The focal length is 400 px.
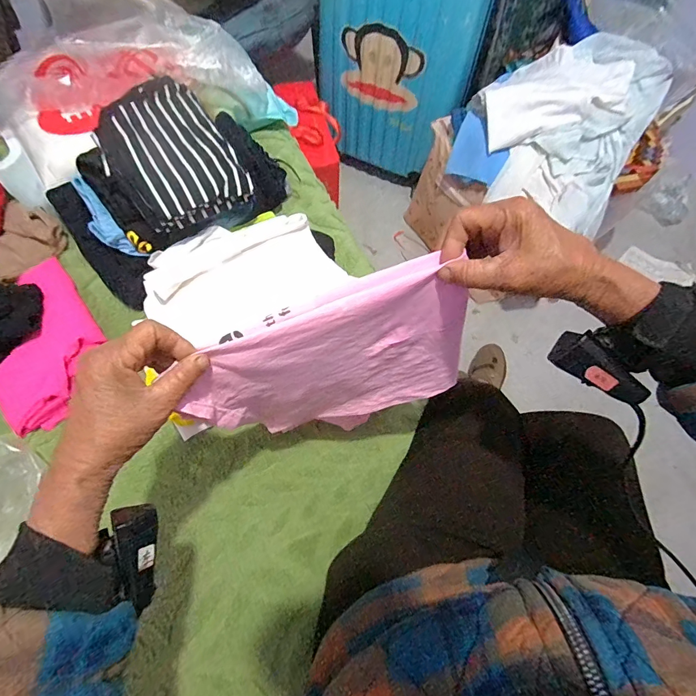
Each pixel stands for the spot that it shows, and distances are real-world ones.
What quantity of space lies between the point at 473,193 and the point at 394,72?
0.377 meters

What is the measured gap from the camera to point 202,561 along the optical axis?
49.3 cm

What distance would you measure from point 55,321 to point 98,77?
40.2 centimetres

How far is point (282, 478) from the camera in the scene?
0.534 metres

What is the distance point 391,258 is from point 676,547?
1038mm

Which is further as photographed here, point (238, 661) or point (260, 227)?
point (260, 227)

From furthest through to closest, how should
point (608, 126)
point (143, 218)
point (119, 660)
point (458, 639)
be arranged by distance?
point (608, 126)
point (143, 218)
point (119, 660)
point (458, 639)

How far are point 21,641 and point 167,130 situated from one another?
584mm

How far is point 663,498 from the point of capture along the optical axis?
0.967 m

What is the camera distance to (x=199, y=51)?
656mm

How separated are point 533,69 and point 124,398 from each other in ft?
3.537

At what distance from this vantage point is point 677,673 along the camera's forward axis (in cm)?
16.1

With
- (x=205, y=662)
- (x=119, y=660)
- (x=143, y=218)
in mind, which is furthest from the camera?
(x=143, y=218)

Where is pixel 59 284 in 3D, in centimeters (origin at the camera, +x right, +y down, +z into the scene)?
(-44.4, -9.7, 61.0)

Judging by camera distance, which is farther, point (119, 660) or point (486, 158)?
point (486, 158)

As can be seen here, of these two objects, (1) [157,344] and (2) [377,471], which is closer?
(1) [157,344]

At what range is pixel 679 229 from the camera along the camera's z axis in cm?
127.8

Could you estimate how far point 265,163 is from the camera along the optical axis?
679 mm

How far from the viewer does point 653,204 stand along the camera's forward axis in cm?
129.9

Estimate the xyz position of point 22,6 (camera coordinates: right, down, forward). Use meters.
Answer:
(-0.982, -1.029, 1.194)

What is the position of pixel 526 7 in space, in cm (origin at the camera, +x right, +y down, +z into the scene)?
(49.9, -95.3, 110.8)

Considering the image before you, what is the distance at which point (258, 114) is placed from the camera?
0.769m

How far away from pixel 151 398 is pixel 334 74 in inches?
45.25
